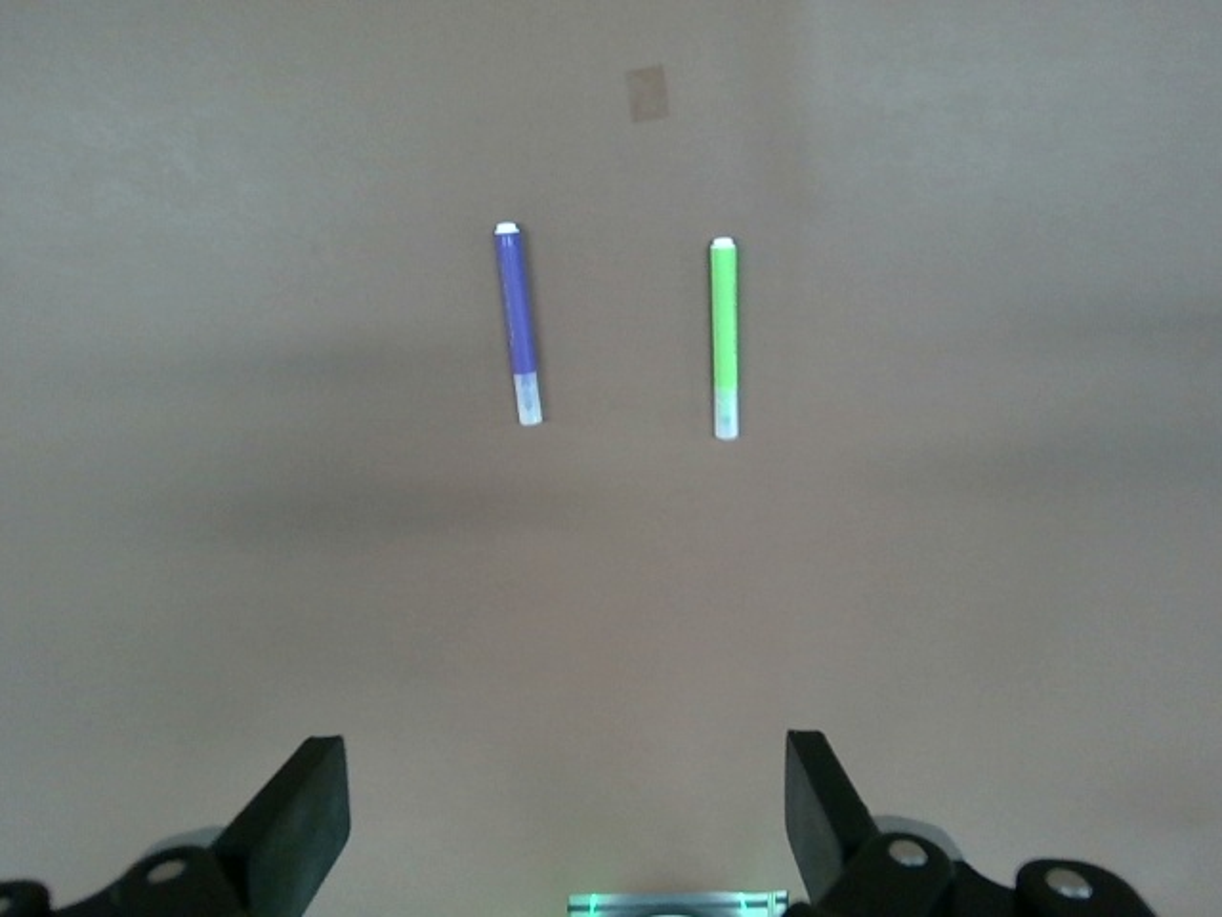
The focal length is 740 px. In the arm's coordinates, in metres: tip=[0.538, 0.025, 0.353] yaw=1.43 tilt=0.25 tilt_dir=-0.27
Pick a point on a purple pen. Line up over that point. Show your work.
Purple pen: at (510, 247)
Where the gripper would land: (618, 383)
Error right in the picture ≈ -0.067 m
Error up in the picture ≈ 0.091 m
Picture right, in the arm's axes = (cos(yaw), sin(yaw)) = (cos(1.43), sin(1.43)) = (0.140, 0.990)
Picture up, in the arm's axes = (-sin(yaw), cos(yaw)) = (-0.990, 0.140)
Move = error right · picture right + error up · picture up = -0.067 · (0.140, 0.990) + 0.091 · (-0.990, 0.140) = (-0.099, -0.054) m
Goal = tip + move = (0.538, 0.025) + (-0.099, -0.054) = (0.439, -0.029) m
Distance to move = √((-0.099)² + (-0.054)²) = 0.113 m
Lined up before the move (within 0.02 m)? 0.113 ≥ 0.02, so no
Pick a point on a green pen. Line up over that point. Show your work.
Green pen: at (722, 256)
Where the gripper would land: (618, 383)
Error right in the picture ≈ 0.068 m
Error up in the picture ≈ 0.082 m
Picture right, in the arm's axes = (cos(yaw), sin(yaw)) = (cos(1.43), sin(1.43)) = (0.140, 0.990)
Picture up, in the arm's axes = (-sin(yaw), cos(yaw)) = (-0.990, 0.140)
Move = error right · picture right + error up · picture up = 0.068 · (0.140, 0.990) + 0.082 · (-0.990, 0.140) = (-0.072, 0.079) m
Goal = tip + move = (0.538, 0.025) + (-0.072, 0.079) = (0.466, 0.104) m
Distance to move = √((-0.072)² + 0.079²) = 0.107 m
Lined up before the move (within 0.02 m)? 0.107 ≥ 0.02, so no
